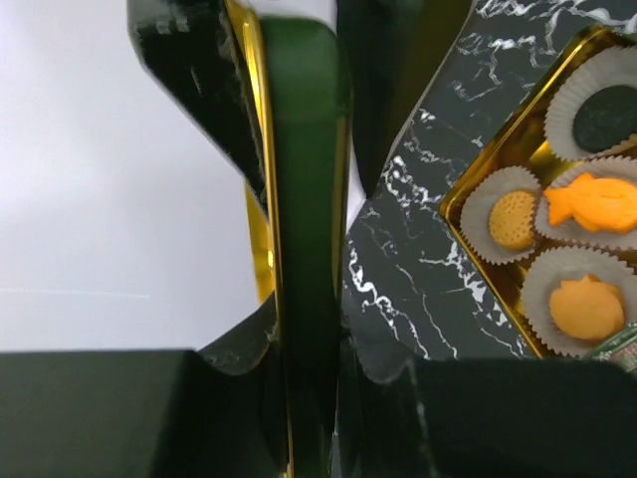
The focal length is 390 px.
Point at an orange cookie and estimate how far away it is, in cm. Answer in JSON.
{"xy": [512, 213], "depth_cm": 31.3}
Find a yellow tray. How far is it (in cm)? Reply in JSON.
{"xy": [519, 144], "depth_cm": 30.8}
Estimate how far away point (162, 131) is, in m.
0.459
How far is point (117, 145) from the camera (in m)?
0.453
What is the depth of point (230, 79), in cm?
9.9
